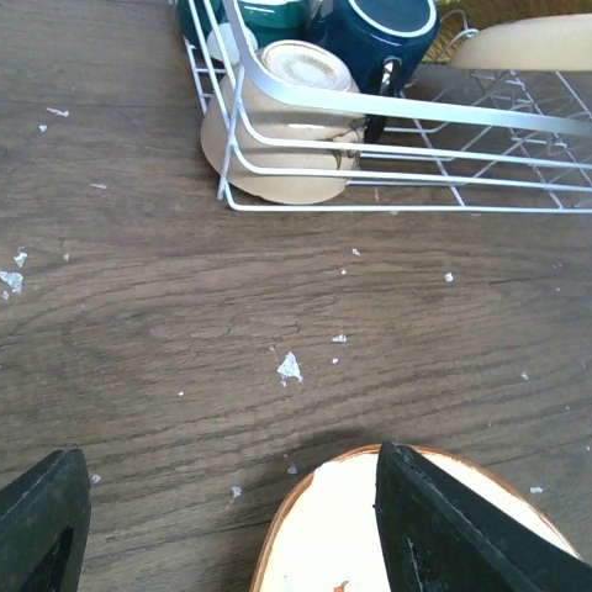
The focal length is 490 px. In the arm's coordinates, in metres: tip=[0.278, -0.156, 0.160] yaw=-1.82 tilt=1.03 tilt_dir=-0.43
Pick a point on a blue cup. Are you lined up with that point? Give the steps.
Blue cup: pixel (381, 37)
Going straight down, the gripper lands at: (138, 549)
Gap right in the picture ~ 0.121 m
Gap up in the picture ~ 0.299 m
Picture right, in the arm's axes = (cos(yaw), sin(yaw)) = (cos(-1.82), sin(-1.82)) = (-0.247, -0.969)
Picture up, in the arm's axes = (-sin(yaw), cos(yaw)) = (0.969, -0.247)
Move = gap right * picture right + gap up * picture up = 0.121 * (-0.247, -0.969) + 0.299 * (0.969, -0.247) = (0.260, -0.191) m
Target = tip + move = (0.278, -0.156) + (0.260, -0.191) = (0.538, -0.347) m
Distance to move = sqrt(0.260**2 + (-0.191)**2) = 0.323 m
Lined up (within 0.02 m)? 0.323 >= 0.02, so no
